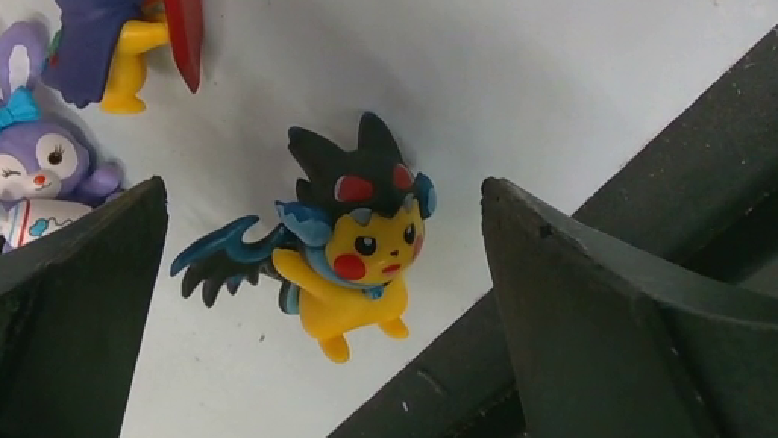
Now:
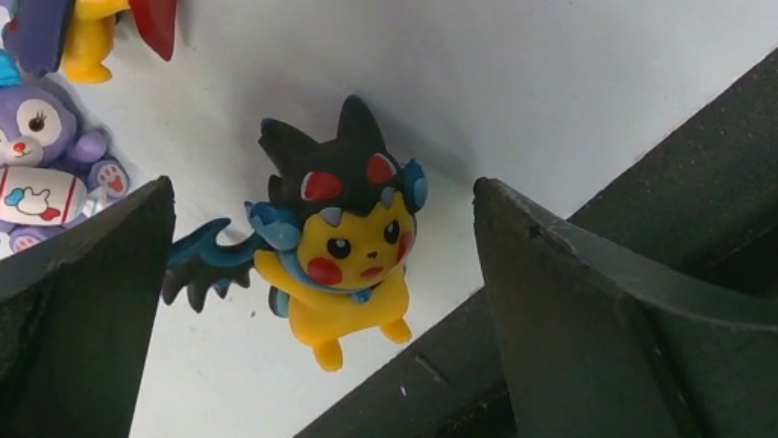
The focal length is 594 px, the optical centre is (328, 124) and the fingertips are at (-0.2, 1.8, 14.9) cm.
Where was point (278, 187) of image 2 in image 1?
[308, 189]
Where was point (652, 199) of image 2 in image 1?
[630, 205]
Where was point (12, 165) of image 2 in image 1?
[33, 198]
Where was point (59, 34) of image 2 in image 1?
[105, 66]
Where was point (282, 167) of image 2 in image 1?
[312, 171]
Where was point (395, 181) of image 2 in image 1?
[414, 188]
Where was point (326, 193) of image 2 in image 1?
[357, 196]
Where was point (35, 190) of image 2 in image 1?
[58, 220]
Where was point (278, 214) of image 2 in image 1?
[312, 212]
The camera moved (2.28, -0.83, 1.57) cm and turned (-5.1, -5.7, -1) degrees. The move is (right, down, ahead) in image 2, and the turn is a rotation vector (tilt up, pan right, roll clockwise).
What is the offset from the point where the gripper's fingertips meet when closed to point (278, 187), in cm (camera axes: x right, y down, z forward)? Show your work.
Match in image 1: (308, 189)
Lens distortion: small
Corrected for the turn = (308, 189) rotated by (5.1, 5.7, 1) degrees = (366, 136)
Parallax in x = 366 - 278 = 88 px
Pixels from centre = 366 - 328 = 38 px
Depth = (focal length × move right - pixels from centre × move ahead) / parallax = (594 × 2.28 - 38 × 1.57) / 88 = (1354.32 - 59.66) / 88 = 1294.66 / 88 = 14.7 cm
Right of the camera = (x - centre x) × depth / focal length = (278 - 328) × 14.7 / 594 = -1.2 cm
Down from the camera = (y - centre y) × depth / focal length = (187 - 124) × 14.7 / 594 = 1.6 cm
From the fingertips = (right, down, depth) - fingertips = (-1.2, 1.6, 14.7) - (-0.2, 1.8, 14.9) = (-1.0, -0.2, -0.2) cm
Would closing now pinch that exact spot? yes
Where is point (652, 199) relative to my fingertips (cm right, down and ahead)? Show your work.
Match in image 1: (630, 205)
Lens distortion: small
Corrected for the turn = (630, 205) rotated by (5.1, 5.7, 1) degrees = (704, 161)
Parallax in x = 704 - 652 = 52 px
Pixels from centre = 704 - 328 = 376 px
Depth = (focal length × move right - pixels from centre × move ahead) / parallax = (594 × 2.28 - 376 × 1.57) / 52 = (1354.32 - 590.32) / 52 = 764 / 52 = 14.7 cm
Right of the camera = (x - centre x) × depth / focal length = (652 - 328) × 14.7 / 594 = 8.0 cm
Down from the camera = (y - centre y) × depth / focal length = (199 - 124) × 14.7 / 594 = 1.9 cm
From the fingertips = (right, down, depth) - fingertips = (8.0, 1.9, 14.7) - (-0.2, 1.8, 14.9) = (8.2, 0.1, -0.2) cm
Would closing now pinch that exact spot? no
